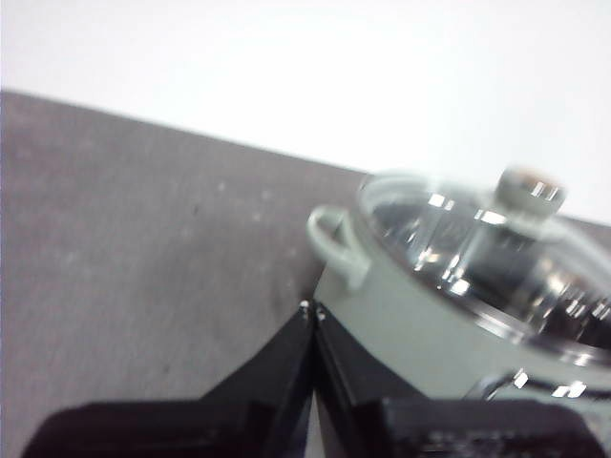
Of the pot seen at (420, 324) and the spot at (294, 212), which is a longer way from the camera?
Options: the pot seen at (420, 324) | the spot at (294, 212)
the spot at (294, 212)
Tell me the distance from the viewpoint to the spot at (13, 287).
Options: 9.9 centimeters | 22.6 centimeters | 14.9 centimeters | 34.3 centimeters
34.3 centimeters
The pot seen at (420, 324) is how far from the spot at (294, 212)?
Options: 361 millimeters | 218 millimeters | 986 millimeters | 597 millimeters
361 millimeters
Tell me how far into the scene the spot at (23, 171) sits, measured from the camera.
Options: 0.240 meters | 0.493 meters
0.493 meters
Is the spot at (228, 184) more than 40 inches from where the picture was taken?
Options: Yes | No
No
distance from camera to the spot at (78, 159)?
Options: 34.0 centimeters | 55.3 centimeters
55.3 centimeters
